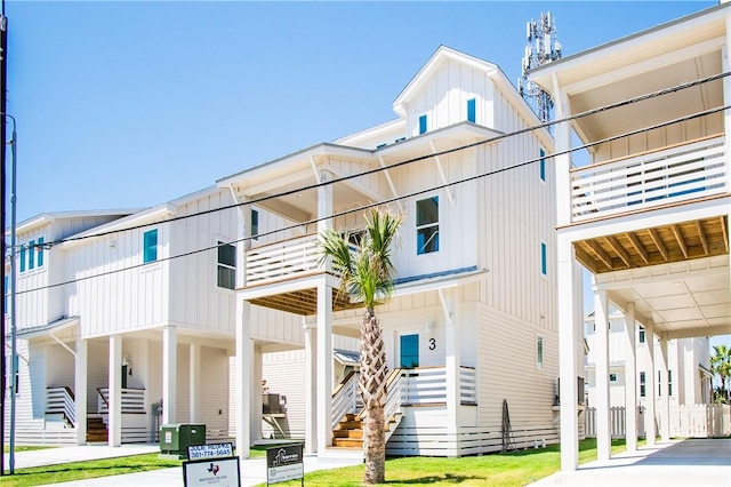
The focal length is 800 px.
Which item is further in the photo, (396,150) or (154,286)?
(154,286)

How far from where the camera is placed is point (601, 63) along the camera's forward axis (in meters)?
15.2

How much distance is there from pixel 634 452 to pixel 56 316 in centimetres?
2170

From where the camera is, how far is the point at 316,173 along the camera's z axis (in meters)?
21.1

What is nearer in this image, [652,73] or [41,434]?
[652,73]

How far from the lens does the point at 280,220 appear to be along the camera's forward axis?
3139 cm

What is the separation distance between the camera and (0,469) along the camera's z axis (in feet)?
62.7

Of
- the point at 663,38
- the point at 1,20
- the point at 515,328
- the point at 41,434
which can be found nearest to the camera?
the point at 663,38

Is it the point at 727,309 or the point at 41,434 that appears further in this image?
the point at 41,434

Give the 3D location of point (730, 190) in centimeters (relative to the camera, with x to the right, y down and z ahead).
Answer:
(618, -90, 1353)

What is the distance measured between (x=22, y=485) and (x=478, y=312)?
1174 cm

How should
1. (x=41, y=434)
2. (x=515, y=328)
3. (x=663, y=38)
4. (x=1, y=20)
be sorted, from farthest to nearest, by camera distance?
(x=41, y=434) → (x=515, y=328) → (x=1, y=20) → (x=663, y=38)

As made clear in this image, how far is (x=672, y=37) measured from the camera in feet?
46.9

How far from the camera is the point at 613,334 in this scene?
1745 inches

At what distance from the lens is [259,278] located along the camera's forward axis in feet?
75.5

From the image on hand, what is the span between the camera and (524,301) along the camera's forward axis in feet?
81.6

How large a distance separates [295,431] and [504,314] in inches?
675

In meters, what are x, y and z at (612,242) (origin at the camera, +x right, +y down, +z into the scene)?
(4.79, -0.01, 15.48)

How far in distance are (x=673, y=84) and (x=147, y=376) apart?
2219cm

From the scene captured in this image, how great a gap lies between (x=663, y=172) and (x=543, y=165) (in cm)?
1353

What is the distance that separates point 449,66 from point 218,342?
1357 centimetres

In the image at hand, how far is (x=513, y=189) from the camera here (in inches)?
978

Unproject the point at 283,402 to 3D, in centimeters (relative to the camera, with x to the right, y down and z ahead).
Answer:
(-375, 731, 3662)
